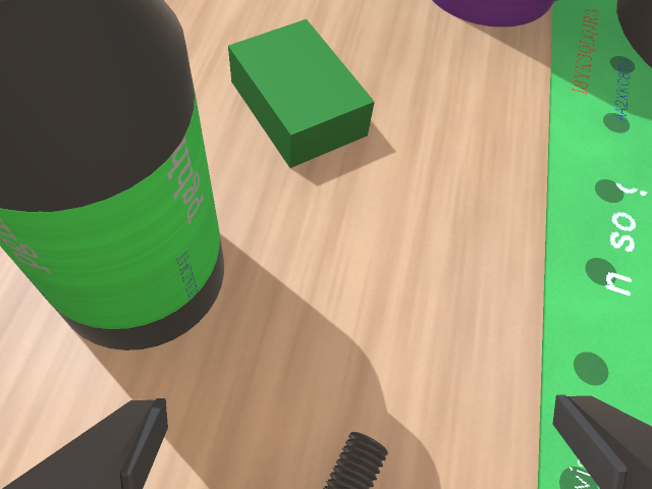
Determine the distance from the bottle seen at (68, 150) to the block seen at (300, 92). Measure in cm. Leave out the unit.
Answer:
10
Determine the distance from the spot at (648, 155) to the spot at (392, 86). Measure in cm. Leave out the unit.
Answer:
9
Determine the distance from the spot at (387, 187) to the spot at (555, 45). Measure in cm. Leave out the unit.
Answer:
10
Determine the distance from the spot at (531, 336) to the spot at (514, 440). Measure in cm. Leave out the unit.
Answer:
3
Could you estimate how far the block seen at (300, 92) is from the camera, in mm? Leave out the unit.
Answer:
172
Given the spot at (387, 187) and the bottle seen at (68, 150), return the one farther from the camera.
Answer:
spot at (387, 187)
